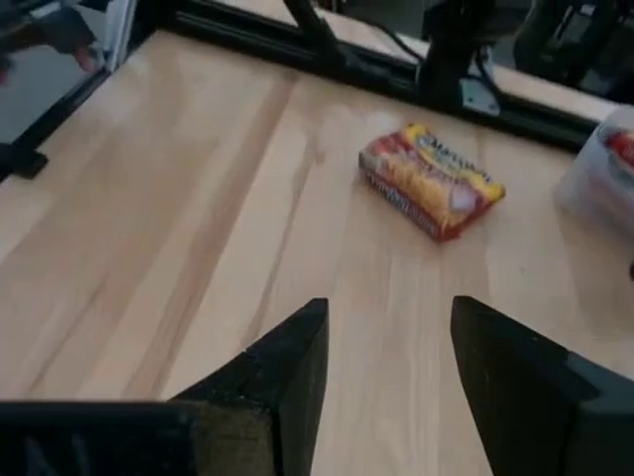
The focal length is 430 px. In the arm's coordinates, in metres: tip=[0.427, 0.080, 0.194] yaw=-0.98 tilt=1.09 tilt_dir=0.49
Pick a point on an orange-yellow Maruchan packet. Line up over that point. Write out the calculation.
Orange-yellow Maruchan packet: pixel (432, 184)
Going straight down, the gripper lands: below the picture
Error right in the picture ≈ 0.097 m
Error up in the picture ≈ 0.242 m
Picture right, in the arm's axes = (cos(yaw), sin(yaw)) = (cos(-0.98), sin(-0.98)) = (0.557, -0.830)
Picture up, in the arm's axes = (-sin(yaw), cos(yaw)) = (0.830, 0.557)
Move = error right × picture right + error up × picture up = 0.097 × (0.557, -0.830) + 0.242 × (0.830, 0.557) = (0.255, 0.054) m
New position = tip + move = (0.427, 0.080) + (0.255, 0.054) = (0.682, 0.134) m
Distance to move = √(0.255² + 0.054²) = 0.261 m
Lined up to begin with (within 0.02 m)? 0.261 ≥ 0.02, so no
